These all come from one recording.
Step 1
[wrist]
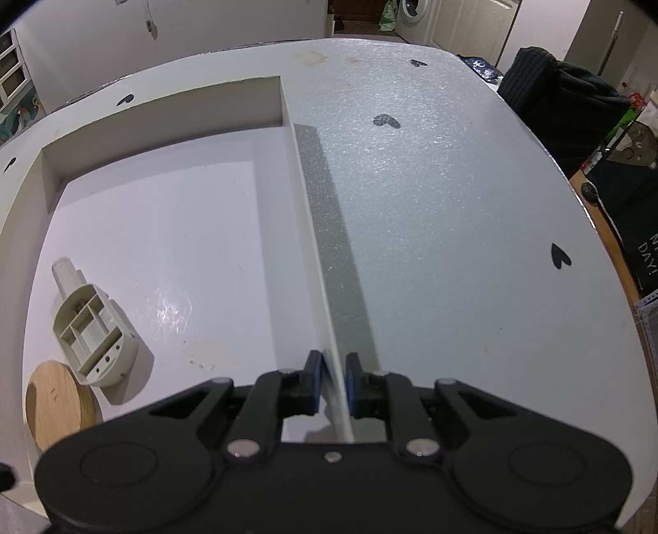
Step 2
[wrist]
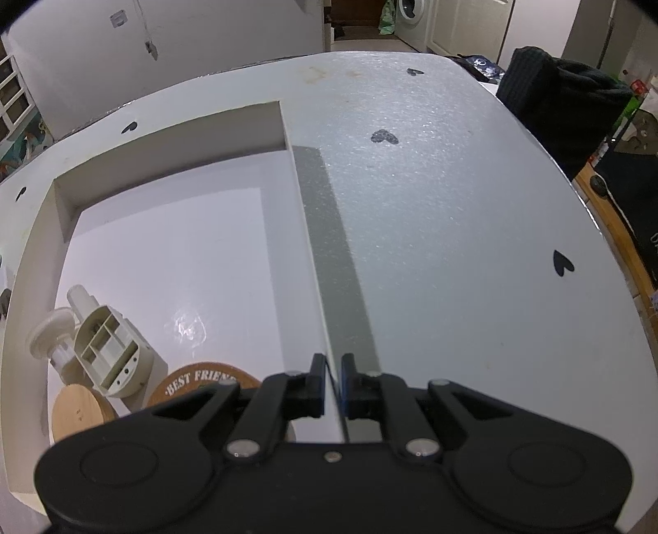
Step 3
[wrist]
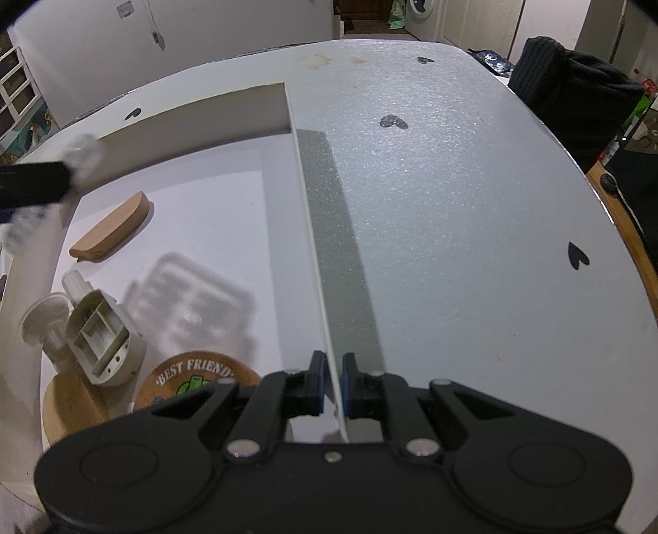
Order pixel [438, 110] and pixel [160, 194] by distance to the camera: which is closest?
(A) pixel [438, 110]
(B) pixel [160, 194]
B
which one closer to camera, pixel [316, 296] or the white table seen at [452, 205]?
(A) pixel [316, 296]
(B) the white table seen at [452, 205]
A
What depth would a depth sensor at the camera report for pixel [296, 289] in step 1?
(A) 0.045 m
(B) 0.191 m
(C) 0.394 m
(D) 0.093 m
B
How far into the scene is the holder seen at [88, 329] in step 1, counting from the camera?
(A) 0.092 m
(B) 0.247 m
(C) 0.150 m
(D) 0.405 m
C
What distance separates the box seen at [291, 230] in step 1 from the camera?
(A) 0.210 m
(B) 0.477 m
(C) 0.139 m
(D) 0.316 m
A
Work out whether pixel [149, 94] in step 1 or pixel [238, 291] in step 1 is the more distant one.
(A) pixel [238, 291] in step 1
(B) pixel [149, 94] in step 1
B
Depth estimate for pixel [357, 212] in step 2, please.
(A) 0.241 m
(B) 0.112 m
A
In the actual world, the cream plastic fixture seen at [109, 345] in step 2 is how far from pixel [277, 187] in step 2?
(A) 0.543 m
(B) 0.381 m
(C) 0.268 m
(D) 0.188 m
D
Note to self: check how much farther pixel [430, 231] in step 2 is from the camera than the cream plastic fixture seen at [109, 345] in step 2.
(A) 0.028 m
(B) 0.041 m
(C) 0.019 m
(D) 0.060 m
D
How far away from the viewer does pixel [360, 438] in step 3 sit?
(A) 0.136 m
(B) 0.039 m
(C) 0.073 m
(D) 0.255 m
A
